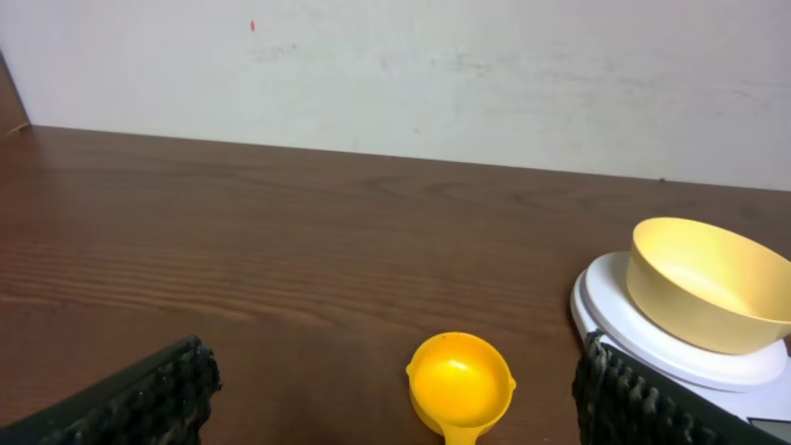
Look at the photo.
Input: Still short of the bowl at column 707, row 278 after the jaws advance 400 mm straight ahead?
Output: No
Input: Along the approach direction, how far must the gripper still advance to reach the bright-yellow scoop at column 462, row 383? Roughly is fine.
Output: Approx. 125 mm
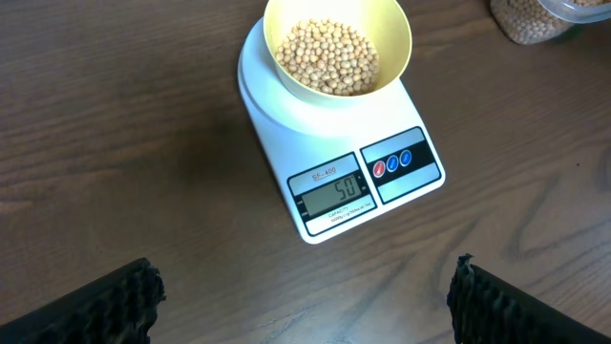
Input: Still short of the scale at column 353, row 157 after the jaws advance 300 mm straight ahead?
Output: No
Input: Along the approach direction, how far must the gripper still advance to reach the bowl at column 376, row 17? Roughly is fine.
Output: Approx. 235 mm
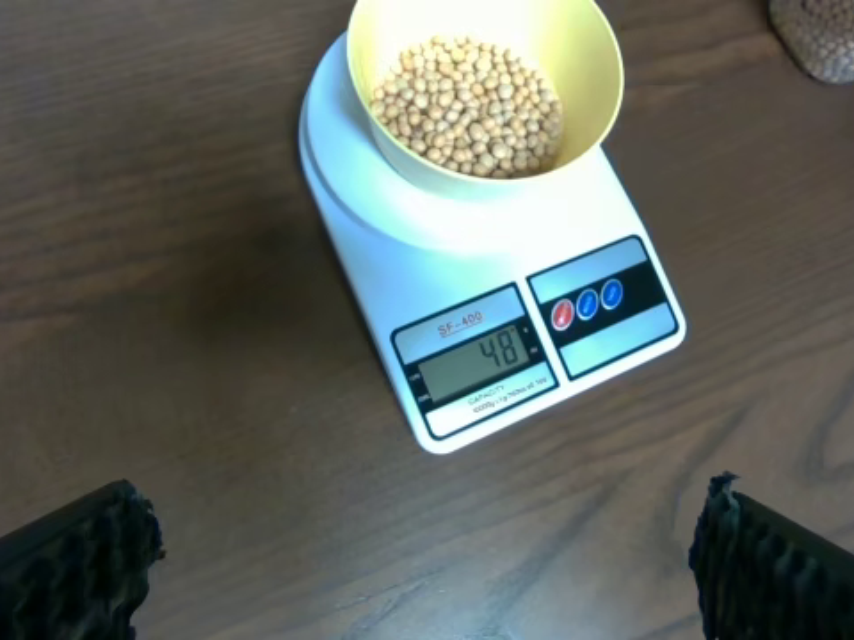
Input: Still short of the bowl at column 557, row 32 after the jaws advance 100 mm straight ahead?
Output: Yes
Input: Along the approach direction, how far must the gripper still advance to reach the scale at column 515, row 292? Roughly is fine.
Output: Approx. 187 mm
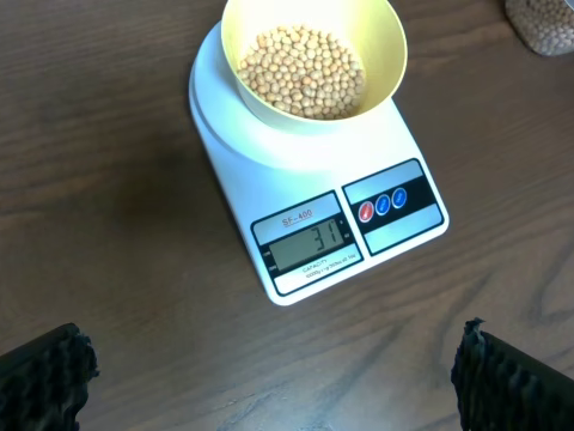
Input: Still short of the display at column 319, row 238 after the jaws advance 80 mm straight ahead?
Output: Yes
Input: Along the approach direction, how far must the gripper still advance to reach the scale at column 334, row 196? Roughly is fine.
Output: Approx. 189 mm
